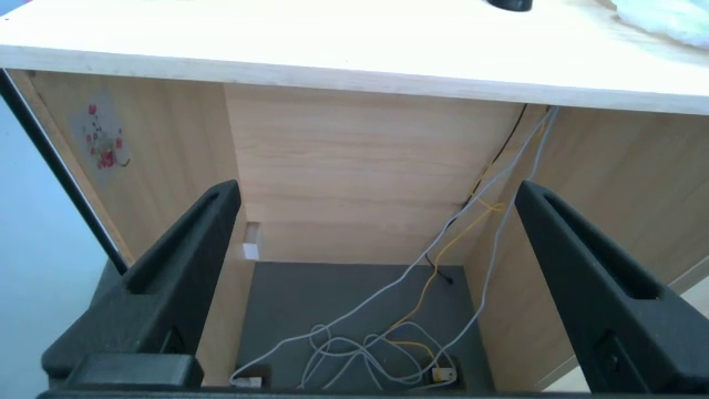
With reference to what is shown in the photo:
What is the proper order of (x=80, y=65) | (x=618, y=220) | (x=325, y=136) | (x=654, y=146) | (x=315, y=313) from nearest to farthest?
(x=80, y=65) → (x=654, y=146) → (x=618, y=220) → (x=325, y=136) → (x=315, y=313)

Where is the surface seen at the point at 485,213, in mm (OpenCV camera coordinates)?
(390, 22, 1129)

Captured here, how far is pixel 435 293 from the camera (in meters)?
1.247

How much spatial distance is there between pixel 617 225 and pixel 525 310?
0.359m

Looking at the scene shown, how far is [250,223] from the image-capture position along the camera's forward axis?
3.666ft

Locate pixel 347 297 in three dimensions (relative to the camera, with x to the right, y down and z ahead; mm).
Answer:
(-28, 296, 1212)

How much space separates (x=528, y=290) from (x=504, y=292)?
0.121 metres

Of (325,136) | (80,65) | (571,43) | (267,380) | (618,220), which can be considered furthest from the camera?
(267,380)

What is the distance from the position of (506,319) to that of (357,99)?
2.351ft

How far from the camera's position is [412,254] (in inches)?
50.19

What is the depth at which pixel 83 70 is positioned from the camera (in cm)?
25.8

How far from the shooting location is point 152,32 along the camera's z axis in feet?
0.934

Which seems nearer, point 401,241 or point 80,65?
point 80,65

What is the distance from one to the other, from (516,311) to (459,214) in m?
0.310

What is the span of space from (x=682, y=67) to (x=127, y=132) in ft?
1.815

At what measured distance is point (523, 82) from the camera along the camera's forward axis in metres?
0.276

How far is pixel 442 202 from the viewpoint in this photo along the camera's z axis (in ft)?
3.603

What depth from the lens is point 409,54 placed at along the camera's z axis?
296mm

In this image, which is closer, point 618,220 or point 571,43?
point 571,43

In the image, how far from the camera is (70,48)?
0.824ft

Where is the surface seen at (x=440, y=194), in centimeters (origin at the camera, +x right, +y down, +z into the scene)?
(24.2, -3.3, 107.4)

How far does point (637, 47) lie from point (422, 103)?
526mm

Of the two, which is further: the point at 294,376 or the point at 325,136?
the point at 294,376
